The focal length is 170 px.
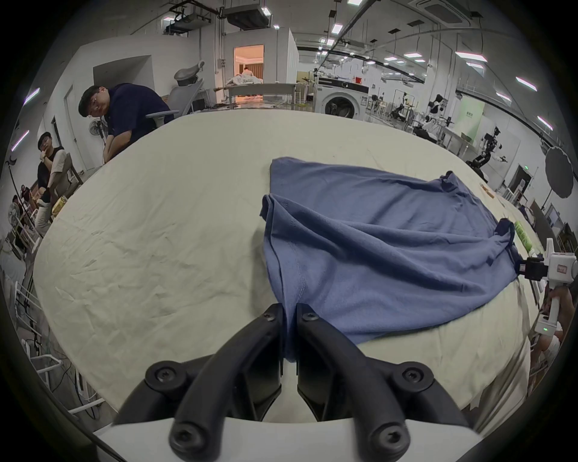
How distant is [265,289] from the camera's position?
0.161 metres

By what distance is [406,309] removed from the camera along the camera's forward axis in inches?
4.84

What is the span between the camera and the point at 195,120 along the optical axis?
2.156 feet

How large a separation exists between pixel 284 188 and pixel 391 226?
0.161 metres

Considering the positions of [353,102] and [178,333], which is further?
[353,102]

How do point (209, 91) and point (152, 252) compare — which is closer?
point (152, 252)

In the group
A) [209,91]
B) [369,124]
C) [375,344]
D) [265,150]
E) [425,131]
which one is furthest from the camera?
[209,91]

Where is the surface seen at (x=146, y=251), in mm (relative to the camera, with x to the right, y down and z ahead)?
(-188, 27, 171)

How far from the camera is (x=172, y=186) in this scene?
0.265 meters

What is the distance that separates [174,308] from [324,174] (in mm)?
303

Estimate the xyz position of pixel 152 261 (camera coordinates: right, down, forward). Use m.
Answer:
(-0.168, 0.037, 0.164)

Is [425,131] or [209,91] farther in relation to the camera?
[209,91]

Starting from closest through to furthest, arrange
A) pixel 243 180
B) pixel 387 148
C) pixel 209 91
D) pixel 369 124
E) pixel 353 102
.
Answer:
pixel 243 180 → pixel 387 148 → pixel 369 124 → pixel 353 102 → pixel 209 91

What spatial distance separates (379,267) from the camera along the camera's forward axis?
0.482ft

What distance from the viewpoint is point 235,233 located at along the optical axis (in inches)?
7.98

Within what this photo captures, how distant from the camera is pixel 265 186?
0.269 m

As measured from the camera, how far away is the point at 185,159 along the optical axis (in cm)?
33.9

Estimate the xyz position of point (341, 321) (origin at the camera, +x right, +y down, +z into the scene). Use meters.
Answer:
(0.041, 0.071, 0.118)

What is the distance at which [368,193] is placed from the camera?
226 mm

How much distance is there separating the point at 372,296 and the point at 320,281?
2.00 inches

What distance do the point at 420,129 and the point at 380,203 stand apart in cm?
519.1

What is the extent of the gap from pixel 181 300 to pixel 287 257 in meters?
0.117

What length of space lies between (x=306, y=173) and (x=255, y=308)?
0.771 ft
